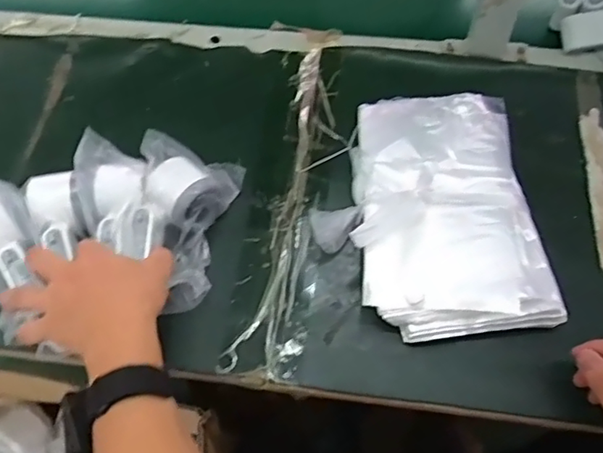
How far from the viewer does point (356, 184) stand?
0.534 m

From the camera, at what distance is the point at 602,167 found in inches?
22.41

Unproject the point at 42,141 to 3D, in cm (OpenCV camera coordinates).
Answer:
(-29.4, -9.7, 63.9)

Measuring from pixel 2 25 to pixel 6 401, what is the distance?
47.6cm

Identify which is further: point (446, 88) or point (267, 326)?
point (446, 88)

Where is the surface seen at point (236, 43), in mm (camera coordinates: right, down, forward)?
(-80, -225, 696)

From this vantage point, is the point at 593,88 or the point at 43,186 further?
the point at 593,88

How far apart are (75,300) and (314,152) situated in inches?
11.10

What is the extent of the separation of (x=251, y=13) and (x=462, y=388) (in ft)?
5.789

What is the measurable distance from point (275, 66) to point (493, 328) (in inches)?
15.21

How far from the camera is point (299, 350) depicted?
1.646 feet

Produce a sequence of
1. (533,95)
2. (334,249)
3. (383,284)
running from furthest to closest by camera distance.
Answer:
(533,95) > (334,249) > (383,284)

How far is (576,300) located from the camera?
1.730 ft

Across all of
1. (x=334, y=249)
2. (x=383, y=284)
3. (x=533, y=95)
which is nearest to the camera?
(x=383, y=284)

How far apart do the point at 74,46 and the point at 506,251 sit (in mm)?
565

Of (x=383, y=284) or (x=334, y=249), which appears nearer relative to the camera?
(x=383, y=284)

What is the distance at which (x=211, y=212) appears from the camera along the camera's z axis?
53.7 cm

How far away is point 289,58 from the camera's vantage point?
0.682m

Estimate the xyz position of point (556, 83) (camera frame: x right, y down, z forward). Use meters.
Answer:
(0.286, -0.160, 0.631)

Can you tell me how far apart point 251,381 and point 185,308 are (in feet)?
0.291

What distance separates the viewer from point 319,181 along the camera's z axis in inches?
23.08

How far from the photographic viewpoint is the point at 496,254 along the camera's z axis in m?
0.493

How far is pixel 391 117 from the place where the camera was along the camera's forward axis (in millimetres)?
576
